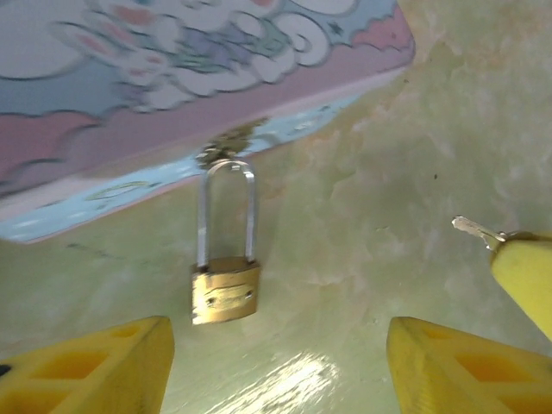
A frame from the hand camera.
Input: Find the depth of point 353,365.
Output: approximately 18.3 centimeters
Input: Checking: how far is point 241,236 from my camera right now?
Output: approximately 17.2 centimeters
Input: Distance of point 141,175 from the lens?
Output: approximately 11.3 centimeters
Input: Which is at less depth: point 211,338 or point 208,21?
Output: point 208,21
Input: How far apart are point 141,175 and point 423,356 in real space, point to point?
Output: approximately 9.7 centimeters
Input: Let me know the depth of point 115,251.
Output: approximately 14.8 centimeters
